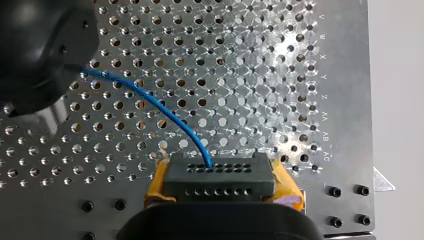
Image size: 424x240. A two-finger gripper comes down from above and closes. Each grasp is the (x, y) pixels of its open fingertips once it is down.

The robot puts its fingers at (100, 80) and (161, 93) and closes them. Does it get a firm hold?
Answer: No

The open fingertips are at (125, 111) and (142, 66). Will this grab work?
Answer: Yes

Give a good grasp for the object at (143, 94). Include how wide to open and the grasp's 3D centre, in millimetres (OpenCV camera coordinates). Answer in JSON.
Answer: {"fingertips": [[129, 100], [139, 77]], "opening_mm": 20, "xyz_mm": [-63, -32, 241]}

